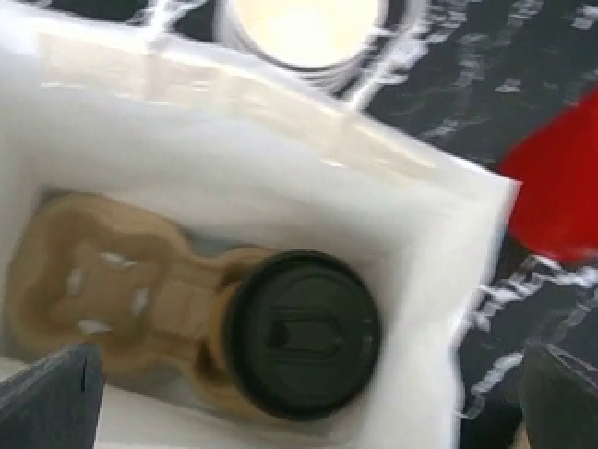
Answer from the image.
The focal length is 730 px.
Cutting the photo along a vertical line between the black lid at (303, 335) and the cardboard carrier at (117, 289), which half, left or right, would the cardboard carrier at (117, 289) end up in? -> Left
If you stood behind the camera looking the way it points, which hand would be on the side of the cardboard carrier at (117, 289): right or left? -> Left
